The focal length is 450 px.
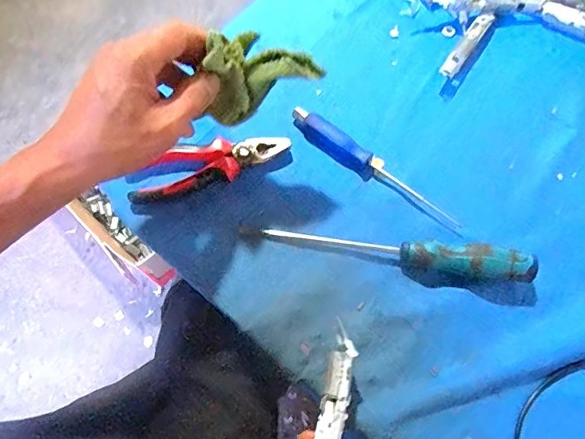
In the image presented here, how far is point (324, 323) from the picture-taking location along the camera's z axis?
385 millimetres

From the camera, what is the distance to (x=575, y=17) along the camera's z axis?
0.510 m

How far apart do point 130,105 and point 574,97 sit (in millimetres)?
437

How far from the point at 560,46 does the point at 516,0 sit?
0.225ft

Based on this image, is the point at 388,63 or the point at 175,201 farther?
the point at 388,63

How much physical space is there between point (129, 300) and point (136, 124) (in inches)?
32.34

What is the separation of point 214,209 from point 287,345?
5.62 inches

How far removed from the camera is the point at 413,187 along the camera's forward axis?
438mm

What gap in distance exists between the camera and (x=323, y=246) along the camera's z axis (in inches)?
16.44

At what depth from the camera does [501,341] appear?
0.377 meters

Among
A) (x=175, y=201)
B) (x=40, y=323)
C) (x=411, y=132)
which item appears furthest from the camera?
(x=40, y=323)

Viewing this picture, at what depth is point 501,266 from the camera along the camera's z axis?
0.381 m

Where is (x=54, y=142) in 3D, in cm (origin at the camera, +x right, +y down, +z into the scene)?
(-15.8, -5.1, 29.2)

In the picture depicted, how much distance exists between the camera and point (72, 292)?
1.039 m

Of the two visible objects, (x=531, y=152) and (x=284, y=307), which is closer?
(x=284, y=307)

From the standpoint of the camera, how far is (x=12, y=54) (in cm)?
133.0

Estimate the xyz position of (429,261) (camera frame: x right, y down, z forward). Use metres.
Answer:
(0.118, 0.037, 0.391)

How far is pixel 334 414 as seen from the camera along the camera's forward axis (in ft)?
1.056

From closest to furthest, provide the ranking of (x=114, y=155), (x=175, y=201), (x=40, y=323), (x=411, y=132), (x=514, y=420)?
1. (x=114, y=155)
2. (x=514, y=420)
3. (x=175, y=201)
4. (x=411, y=132)
5. (x=40, y=323)

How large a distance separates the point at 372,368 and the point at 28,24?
1.526 m

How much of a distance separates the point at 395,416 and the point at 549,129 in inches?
12.55

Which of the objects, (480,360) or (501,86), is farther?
(501,86)

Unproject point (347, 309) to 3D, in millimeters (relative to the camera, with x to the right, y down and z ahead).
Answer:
(48, 78, 391)
